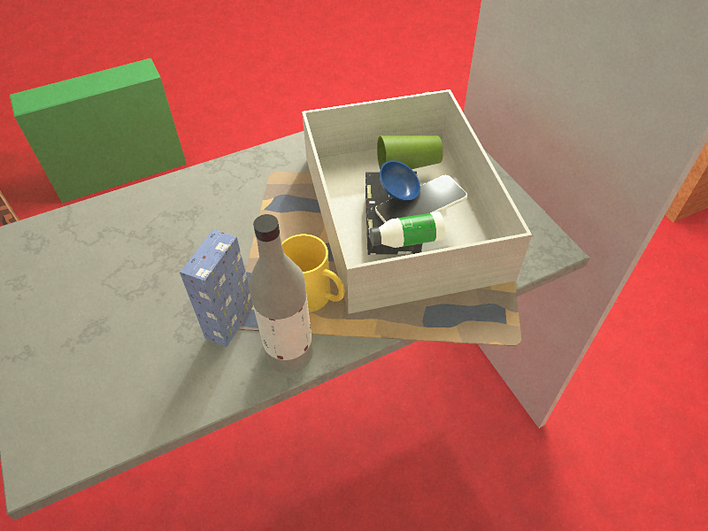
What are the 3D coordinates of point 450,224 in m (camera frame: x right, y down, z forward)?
(0.180, -0.077, 1.115)

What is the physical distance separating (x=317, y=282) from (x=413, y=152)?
1.113 ft

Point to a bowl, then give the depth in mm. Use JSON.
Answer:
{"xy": [399, 180], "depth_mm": 1066}

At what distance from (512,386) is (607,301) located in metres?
0.63

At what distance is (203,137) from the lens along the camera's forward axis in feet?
8.57

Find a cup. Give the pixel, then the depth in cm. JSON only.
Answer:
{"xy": [410, 150], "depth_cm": 111.1}

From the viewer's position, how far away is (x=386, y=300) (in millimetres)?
988

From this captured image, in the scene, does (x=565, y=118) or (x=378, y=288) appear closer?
(x=378, y=288)

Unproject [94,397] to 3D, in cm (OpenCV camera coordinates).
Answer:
(-39.6, 20.2, 90.5)

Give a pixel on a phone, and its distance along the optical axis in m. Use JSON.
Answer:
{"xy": [425, 200], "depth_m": 1.043}

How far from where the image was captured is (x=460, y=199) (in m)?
1.03

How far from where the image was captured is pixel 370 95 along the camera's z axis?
2.80m

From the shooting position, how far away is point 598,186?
115.9 centimetres

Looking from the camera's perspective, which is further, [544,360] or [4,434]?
[544,360]

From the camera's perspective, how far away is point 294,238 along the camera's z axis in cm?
96.3

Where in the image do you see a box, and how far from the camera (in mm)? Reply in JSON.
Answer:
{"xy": [218, 287], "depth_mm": 863}

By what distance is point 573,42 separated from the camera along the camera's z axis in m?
1.08

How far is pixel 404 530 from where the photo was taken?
5.184ft

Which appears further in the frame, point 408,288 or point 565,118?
point 565,118

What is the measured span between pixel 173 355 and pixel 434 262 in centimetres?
44.2

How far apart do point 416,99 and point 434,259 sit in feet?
1.33
